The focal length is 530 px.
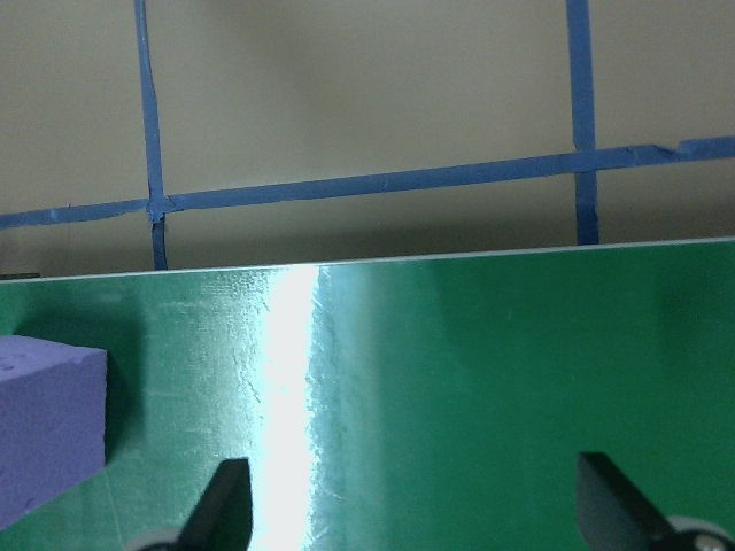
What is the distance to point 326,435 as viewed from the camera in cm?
23.4

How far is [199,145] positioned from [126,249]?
0.269ft

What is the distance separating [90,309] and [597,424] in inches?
9.29

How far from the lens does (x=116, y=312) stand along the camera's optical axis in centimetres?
25.7

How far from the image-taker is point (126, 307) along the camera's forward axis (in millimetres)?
255

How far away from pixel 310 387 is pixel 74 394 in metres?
0.11

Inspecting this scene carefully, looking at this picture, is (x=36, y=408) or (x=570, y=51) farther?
(x=570, y=51)

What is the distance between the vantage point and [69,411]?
244 mm

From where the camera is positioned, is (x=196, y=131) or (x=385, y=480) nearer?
(x=385, y=480)

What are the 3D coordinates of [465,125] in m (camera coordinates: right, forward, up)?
(0.048, 0.276, 0.077)

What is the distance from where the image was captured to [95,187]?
1.106ft

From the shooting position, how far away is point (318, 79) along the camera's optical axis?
29.5 centimetres

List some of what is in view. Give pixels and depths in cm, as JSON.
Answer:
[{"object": "purple block", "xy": [46, 425], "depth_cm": 23.4}]

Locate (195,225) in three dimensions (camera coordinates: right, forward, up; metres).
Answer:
(-0.106, 0.320, 0.030)

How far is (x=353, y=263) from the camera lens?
223 millimetres

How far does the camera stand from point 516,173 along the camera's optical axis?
0.27 m

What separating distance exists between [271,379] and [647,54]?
0.764 ft

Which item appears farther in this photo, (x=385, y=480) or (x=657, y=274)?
(x=385, y=480)
